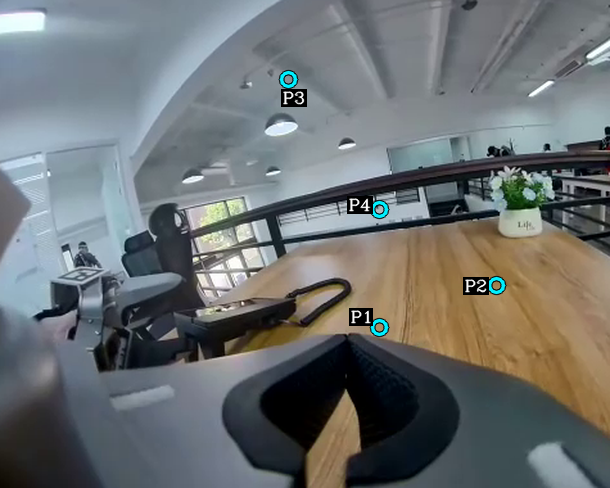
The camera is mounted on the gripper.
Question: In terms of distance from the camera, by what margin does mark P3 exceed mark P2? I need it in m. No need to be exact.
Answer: 3.1 m

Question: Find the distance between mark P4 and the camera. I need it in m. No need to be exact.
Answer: 6.0 m

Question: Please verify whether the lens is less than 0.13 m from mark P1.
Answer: no

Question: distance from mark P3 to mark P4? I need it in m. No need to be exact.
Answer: 4.5 m

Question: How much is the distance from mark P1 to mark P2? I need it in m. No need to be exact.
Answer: 0.2 m

